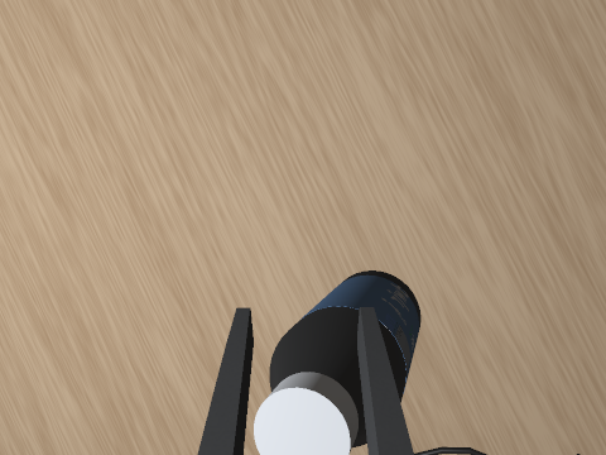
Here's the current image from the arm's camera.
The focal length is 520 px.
[INFO] the bottle located at (331, 368) z-depth: 17.1 centimeters
[INFO] the spot at (120, 138) camera distance: 32.4 centimeters
[INFO] distance from camera to the spot at (423, 145): 27.3 centimeters
[INFO] distance from camera to the spot at (587, 398): 26.1 centimeters
[INFO] distance from camera to the spot at (402, 297): 25.4 centimeters
[INFO] how much farther the spot at (114, 6) is than the spot at (414, 162): 4.2 centimeters
[INFO] measured depth of the spot at (509, 19): 25.6 centimeters
